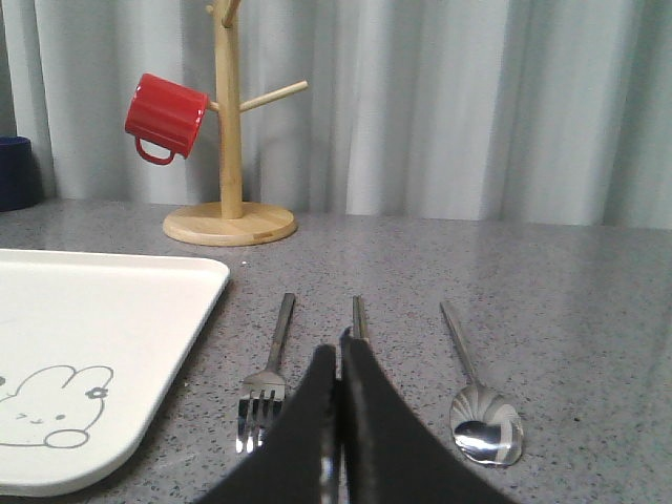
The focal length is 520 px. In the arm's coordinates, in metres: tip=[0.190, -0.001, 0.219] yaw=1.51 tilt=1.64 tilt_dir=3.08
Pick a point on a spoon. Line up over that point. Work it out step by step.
Spoon: at (486, 425)
Going straight down, the gripper lands: below the image
Offset right in the image: about 0.079 m
Offset up in the image: about 0.132 m
Image right, in the arm's axes = (cos(yaw), sin(yaw)) = (cos(1.51), sin(1.51)) = (0.061, 0.998)
Image up, in the arm's axes = (-sin(yaw), cos(yaw)) = (-0.998, 0.061)
Move = offset right * image right + offset up * image up = 0.079 * (0.061, 0.998) + 0.132 * (-0.998, 0.061) = (-0.127, 0.087) m
Goal = tip + move = (0.190, -0.001) + (-0.127, 0.087) = (0.063, 0.086) m
Length of the move = sqrt((-0.127)^2 + 0.087^2) = 0.154 m
Lined up to begin with (within 0.02 m)? 0.154 >= 0.02, so no
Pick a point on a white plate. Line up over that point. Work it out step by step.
White plate: at (101, 328)
Going straight down, the gripper lands: below the image
Offset right in the image: about -0.162 m
Offset up in the image: about 0.223 m
Image right, in the arm's axes = (cos(yaw), sin(yaw)) = (cos(1.51), sin(1.51)) = (0.061, 0.998)
Image up, in the arm's axes = (-sin(yaw), cos(yaw)) = (-0.998, 0.061)
Move = offset right * image right + offset up * image up = -0.162 * (0.061, 0.998) + 0.223 * (-0.998, 0.061) = (-0.232, -0.148) m
Goal = tip + move = (0.190, -0.001) + (-0.232, -0.148) = (-0.042, -0.149) m
Length of the move = sqrt((-0.232)^2 + (-0.148)^2) = 0.275 m
Lined up to begin with (within 0.02 m)? 0.275 >= 0.02, so no
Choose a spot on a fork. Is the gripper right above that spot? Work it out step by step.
Fork: at (265, 387)
Going straight down, the gripper lands: below the image
Offset right in the image: about -0.039 m
Offset up in the image: about 0.144 m
Image right, in the arm's axes = (cos(yaw), sin(yaw)) = (cos(1.51), sin(1.51)) = (0.061, 0.998)
Image up, in the arm's axes = (-sin(yaw), cos(yaw)) = (-0.998, 0.061)
Move = offset right * image right + offset up * image up = -0.039 * (0.061, 0.998) + 0.144 * (-0.998, 0.061) = (-0.146, -0.030) m
Goal = tip + move = (0.190, -0.001) + (-0.146, -0.030) = (0.044, -0.031) m
Length of the move = sqrt((-0.146)^2 + (-0.030)^2) = 0.149 m
Lined up (within 0.02 m)? 0.149 >= 0.02, so no
